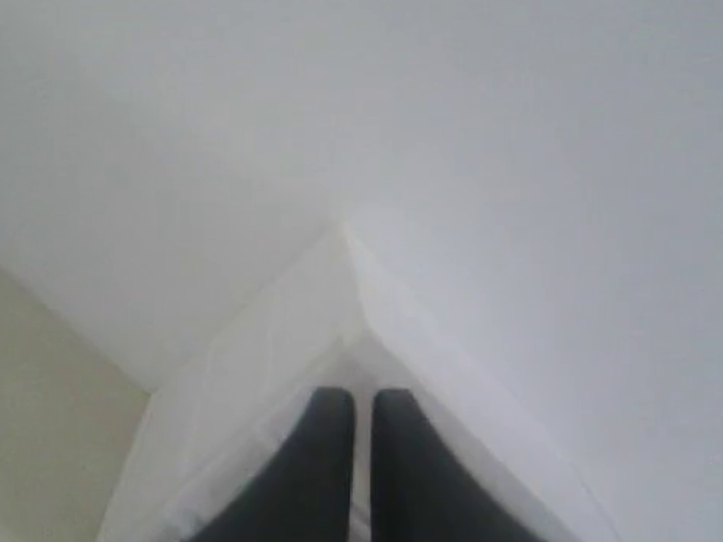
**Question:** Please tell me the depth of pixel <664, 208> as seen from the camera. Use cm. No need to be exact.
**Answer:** 69 centimeters

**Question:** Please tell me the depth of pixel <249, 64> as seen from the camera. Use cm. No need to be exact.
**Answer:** 65 centimeters

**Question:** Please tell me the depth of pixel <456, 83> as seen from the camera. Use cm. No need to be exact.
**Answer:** 66 centimeters

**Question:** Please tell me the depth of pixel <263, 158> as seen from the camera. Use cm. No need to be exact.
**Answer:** 67 centimeters

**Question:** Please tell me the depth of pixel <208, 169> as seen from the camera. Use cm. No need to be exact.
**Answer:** 68 centimeters

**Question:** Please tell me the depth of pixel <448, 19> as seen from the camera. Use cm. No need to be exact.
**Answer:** 64 centimeters

